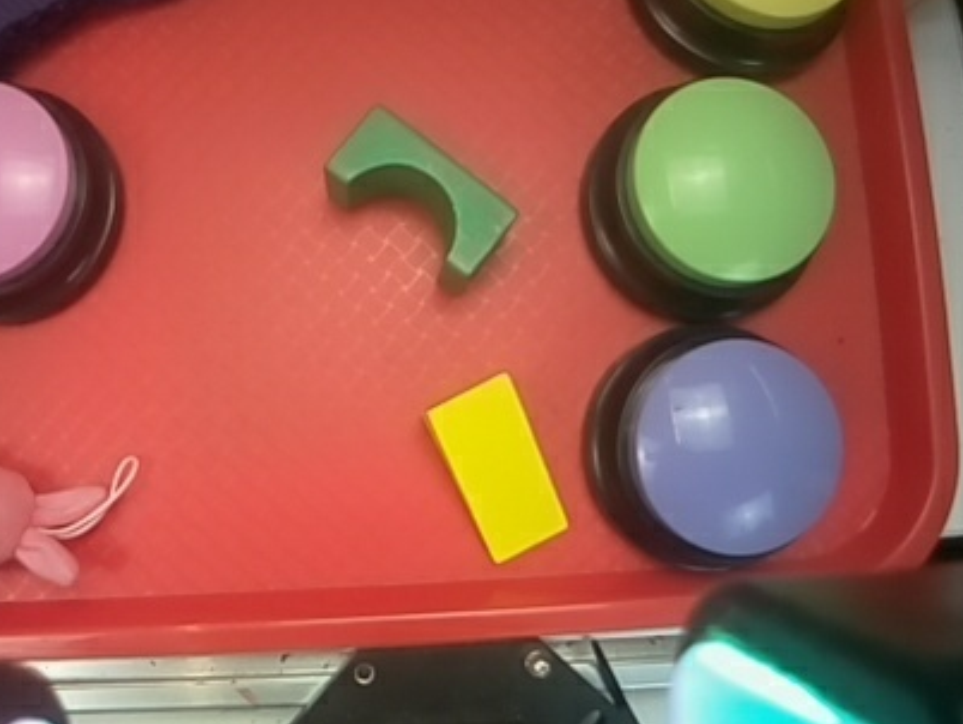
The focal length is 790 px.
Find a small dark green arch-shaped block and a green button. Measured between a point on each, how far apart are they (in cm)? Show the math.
Small dark green arch-shaped block: pixel (389, 159), depth ≈ 26.2 cm
Green button: pixel (729, 176), depth ≈ 26.0 cm
Gap across the image ≈ 11.4 cm
Depth gap = 26.2 - 26.0 = 0.2 cm
Straight-line distance = √(gap across the image² + depth gap²) = √(11.4² + 0.2²) = 11.4 cm
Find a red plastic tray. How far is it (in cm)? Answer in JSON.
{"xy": [267, 344], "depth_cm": 29.1}
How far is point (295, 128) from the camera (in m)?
0.296
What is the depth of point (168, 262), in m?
0.293
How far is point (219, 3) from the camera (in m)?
0.300
